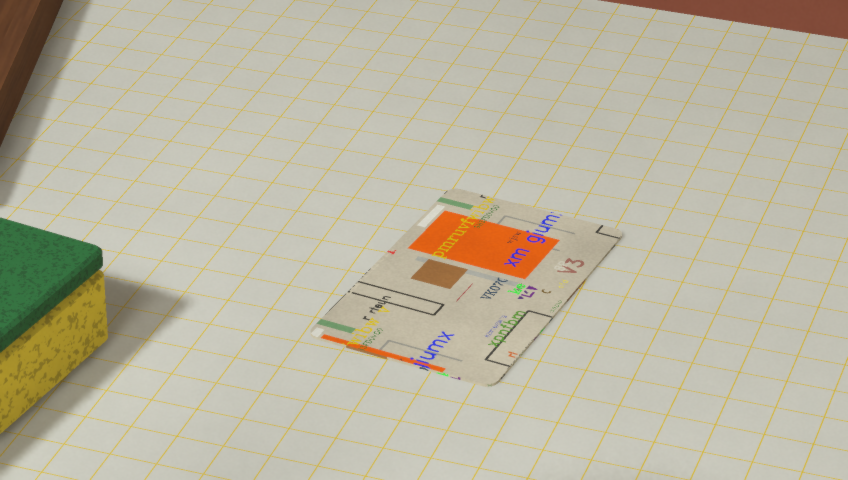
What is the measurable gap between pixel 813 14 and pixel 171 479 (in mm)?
1918

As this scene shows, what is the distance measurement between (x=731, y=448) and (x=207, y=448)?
0.13 metres

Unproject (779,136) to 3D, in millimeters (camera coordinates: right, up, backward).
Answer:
(105, 31, -818)

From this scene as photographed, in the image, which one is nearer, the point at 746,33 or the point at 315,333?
the point at 315,333

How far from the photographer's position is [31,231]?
71.3 cm

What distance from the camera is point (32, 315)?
2.241 feet

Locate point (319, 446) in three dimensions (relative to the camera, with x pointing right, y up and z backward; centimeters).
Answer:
(-2.6, -5.1, -68.3)

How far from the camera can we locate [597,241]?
30.11 inches

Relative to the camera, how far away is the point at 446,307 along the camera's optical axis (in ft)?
2.41

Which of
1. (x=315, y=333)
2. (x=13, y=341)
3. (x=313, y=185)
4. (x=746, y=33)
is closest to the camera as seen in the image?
(x=13, y=341)

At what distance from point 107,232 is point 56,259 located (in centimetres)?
6.9

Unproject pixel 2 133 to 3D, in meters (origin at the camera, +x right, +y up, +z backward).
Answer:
(-0.123, 0.031, -0.812)

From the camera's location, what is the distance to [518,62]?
33.76 inches

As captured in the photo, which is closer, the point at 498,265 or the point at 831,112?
the point at 498,265

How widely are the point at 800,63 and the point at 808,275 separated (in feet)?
0.41

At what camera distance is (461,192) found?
31.00 inches

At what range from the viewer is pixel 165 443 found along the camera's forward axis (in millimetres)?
683

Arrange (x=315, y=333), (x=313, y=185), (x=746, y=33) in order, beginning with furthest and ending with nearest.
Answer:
(x=746, y=33)
(x=313, y=185)
(x=315, y=333)

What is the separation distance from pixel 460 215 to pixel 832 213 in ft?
0.34

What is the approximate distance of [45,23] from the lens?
34.12 inches

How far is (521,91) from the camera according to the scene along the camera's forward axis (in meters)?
0.84

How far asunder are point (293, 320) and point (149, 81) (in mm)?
143

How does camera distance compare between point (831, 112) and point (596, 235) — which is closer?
point (596, 235)
